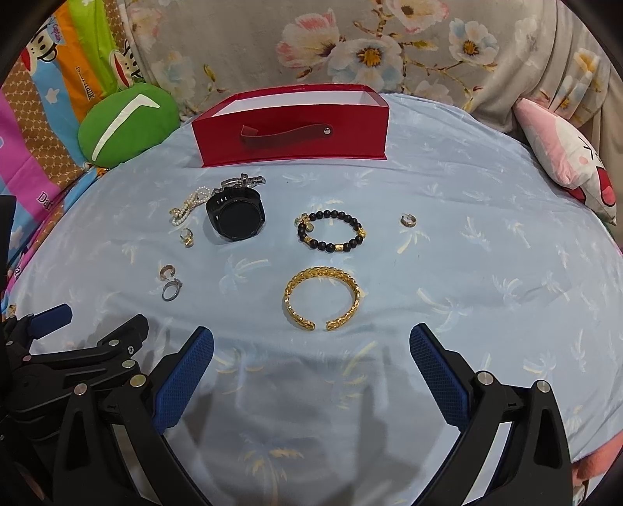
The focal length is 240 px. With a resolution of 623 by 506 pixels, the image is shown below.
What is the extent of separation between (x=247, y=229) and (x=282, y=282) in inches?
2.91

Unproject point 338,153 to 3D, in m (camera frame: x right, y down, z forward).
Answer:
(0.042, -0.177, 0.368)

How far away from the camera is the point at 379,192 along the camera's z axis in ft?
0.96

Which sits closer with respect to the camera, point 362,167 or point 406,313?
point 406,313

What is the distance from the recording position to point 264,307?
7.49 inches

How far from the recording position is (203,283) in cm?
20.9

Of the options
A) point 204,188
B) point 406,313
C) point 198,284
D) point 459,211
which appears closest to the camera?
point 406,313

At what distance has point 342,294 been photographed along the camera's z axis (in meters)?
0.19

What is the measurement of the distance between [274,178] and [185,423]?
31.3 cm

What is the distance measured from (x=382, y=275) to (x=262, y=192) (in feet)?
0.63

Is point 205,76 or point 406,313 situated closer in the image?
point 406,313

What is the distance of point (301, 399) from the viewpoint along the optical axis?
0.14 meters

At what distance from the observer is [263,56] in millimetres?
491

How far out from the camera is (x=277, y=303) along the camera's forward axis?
192 mm

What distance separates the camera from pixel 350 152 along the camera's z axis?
0.36 meters

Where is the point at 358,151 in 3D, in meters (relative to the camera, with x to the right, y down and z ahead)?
(0.075, -0.180, 0.363)

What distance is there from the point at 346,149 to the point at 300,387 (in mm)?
348

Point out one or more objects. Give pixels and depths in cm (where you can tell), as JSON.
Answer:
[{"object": "rubber strap", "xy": [235, 218], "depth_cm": 22.9}, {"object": "braided gold open cuff bangle", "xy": [321, 297]}, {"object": "pale blue palm-print bedsheet", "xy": [486, 272], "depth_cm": 19.8}, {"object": "silver metal link band", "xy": [243, 181]}, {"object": "coiled pearl strand", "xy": [189, 206]}, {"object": "small banded ring", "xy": [408, 220]}]
